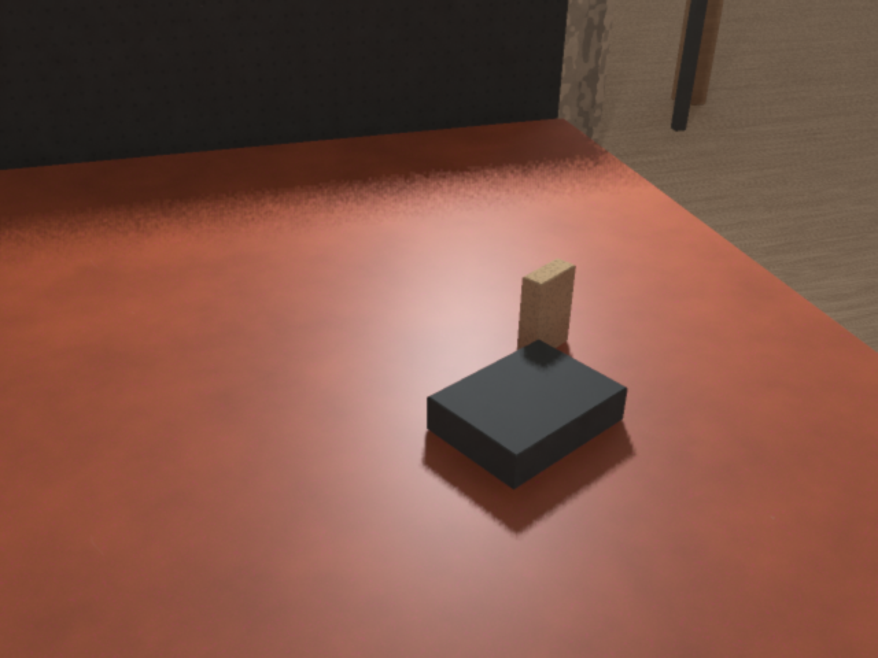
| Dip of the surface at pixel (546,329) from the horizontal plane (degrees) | 90 |
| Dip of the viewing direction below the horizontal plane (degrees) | 32 |
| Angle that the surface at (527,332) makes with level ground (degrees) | 90 |
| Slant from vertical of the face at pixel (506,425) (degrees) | 90 |
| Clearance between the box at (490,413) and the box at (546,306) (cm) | 0.7 |
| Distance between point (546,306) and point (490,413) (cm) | 9.6 |
